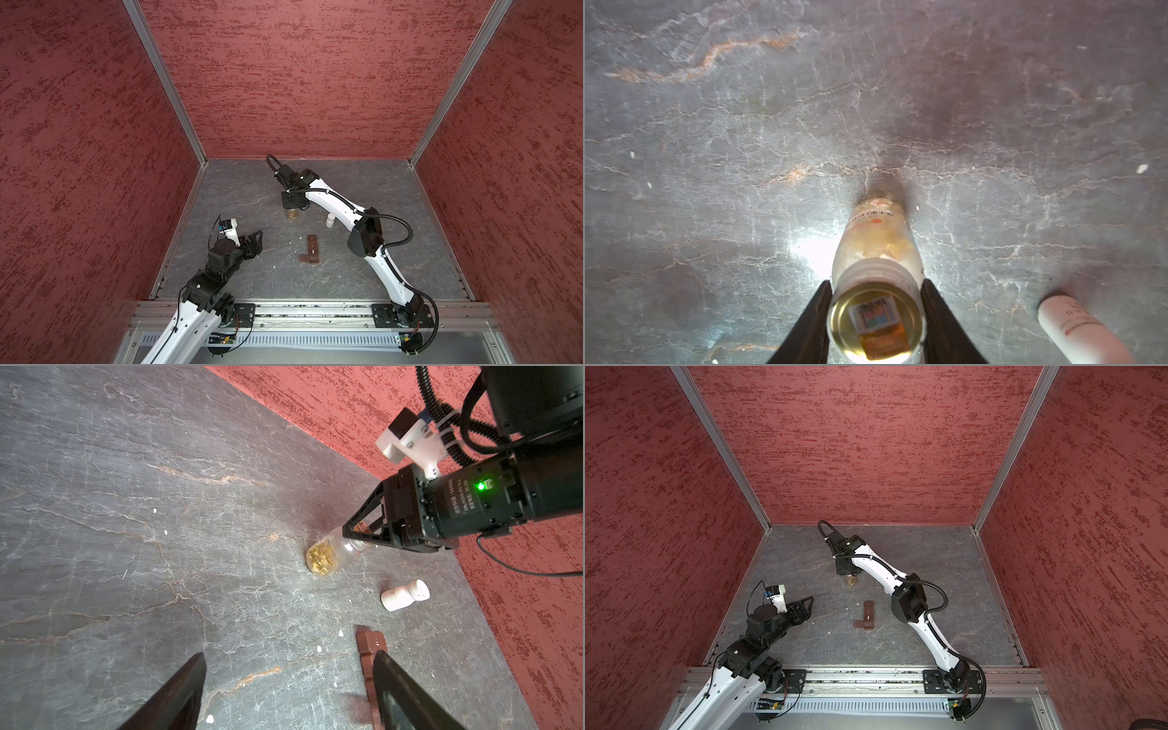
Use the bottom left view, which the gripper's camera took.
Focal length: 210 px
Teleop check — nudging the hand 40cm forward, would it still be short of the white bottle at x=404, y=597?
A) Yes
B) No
B)
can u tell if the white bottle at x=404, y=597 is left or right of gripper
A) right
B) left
A)
